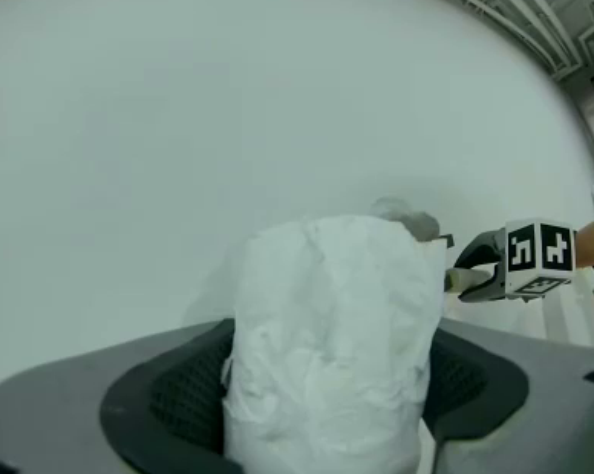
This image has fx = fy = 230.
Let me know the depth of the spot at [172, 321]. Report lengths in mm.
309 millimeters
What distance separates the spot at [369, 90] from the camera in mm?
450 millimeters
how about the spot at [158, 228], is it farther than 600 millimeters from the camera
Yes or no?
no
